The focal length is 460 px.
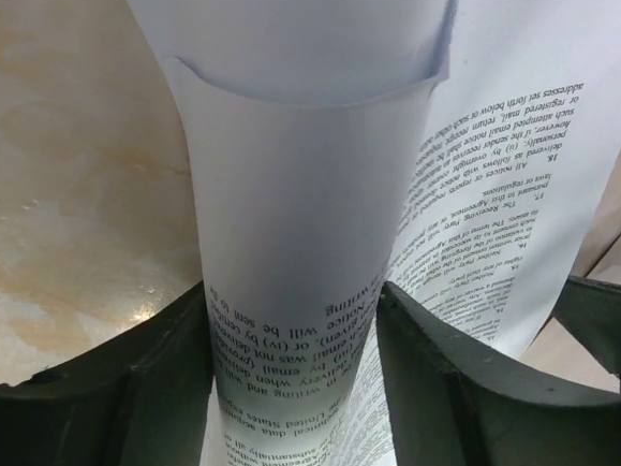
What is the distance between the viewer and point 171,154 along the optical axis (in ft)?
0.380

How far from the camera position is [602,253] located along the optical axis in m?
0.246

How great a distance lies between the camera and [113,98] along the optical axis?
102 millimetres

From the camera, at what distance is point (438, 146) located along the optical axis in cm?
14.4

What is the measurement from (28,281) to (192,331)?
1.96 inches

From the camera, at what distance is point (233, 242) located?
9.9cm

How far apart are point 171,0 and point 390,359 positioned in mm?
99

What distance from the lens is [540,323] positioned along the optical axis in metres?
0.252

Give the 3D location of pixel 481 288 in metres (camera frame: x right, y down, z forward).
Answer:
(0.077, 0.025, 0.212)

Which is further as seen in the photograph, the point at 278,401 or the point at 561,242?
the point at 561,242

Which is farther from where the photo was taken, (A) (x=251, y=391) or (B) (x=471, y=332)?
(B) (x=471, y=332)

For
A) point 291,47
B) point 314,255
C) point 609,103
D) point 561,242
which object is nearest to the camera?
point 291,47

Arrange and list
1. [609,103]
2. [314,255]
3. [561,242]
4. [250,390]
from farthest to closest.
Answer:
[561,242] → [609,103] → [250,390] → [314,255]

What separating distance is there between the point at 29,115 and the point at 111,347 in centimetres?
5.3

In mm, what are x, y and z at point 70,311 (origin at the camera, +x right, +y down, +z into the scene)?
(-70, 23, 132)

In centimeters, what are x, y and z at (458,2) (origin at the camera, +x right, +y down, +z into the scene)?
(3.7, -5.7, 11.5)

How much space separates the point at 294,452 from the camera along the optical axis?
0.141m

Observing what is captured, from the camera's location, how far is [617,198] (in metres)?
0.217

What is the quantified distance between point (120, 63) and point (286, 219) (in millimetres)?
50

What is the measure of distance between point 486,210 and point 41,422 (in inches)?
6.44

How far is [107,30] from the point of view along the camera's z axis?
9.4 centimetres

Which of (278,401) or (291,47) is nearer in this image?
(291,47)

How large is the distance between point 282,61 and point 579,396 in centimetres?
6.8
